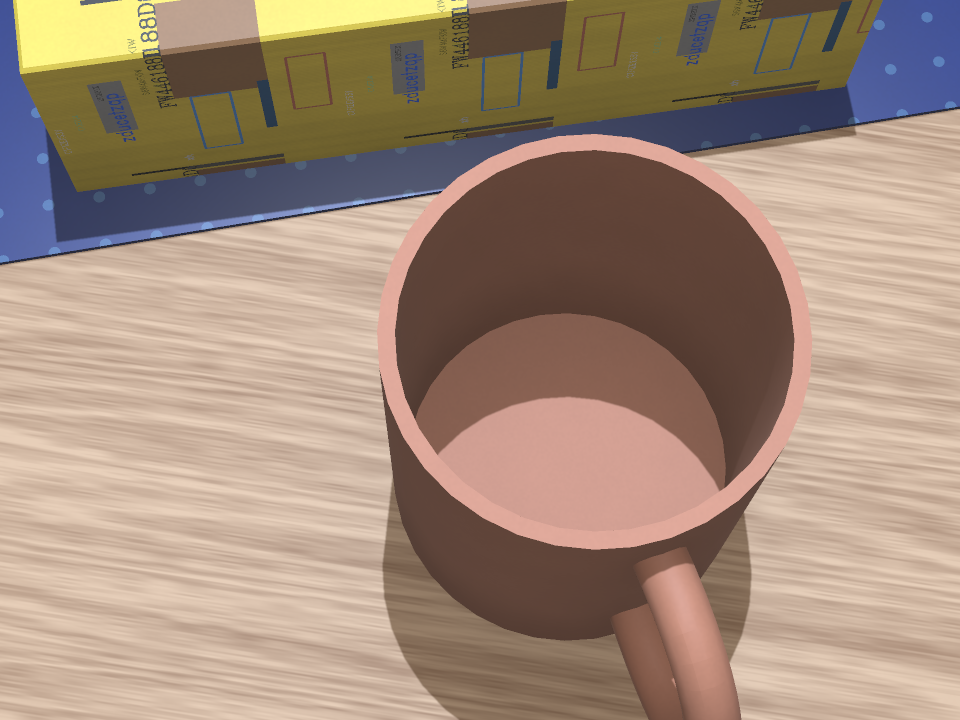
pixel x=499, y=509 depth value:
331 mm
real distance the mug at x=592, y=397 to pixel x=562, y=200:
70 mm
distance between pixel x=850, y=643 and pixel x=603, y=408:
71 mm
the mug at x=592, y=397 depth from viewpoint:
430 mm
distance camera to pixel x=566, y=333:
434 mm
range to pixel x=450, y=382:
431 mm
